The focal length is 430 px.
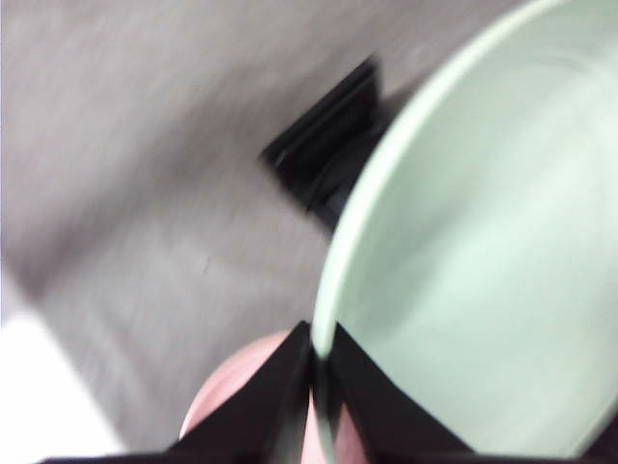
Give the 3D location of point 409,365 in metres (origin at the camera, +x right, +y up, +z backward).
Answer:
(0.037, -0.054, -0.174)

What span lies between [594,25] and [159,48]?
1.379 feet

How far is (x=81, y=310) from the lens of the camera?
1.304ft

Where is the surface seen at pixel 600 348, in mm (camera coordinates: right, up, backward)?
(138, -57, -212)

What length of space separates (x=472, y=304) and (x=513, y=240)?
0.104 feet

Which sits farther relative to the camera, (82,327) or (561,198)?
(82,327)

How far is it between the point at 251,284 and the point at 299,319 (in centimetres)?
5.3

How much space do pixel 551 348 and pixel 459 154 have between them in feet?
0.41

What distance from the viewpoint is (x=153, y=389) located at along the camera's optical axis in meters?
0.37

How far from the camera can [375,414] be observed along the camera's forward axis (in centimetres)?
7.5

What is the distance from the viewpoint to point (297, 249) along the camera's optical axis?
0.39 metres

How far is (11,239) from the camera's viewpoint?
1.387 ft

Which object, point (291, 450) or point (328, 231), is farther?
point (328, 231)

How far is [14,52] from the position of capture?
18.70 inches

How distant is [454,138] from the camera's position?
0.14m

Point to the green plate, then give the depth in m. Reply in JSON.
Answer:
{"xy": [483, 242], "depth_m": 0.174}

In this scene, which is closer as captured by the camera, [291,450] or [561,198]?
[291,450]

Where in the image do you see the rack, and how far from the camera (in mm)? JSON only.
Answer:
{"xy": [328, 145], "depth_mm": 357}

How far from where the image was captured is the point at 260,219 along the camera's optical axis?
0.40 m
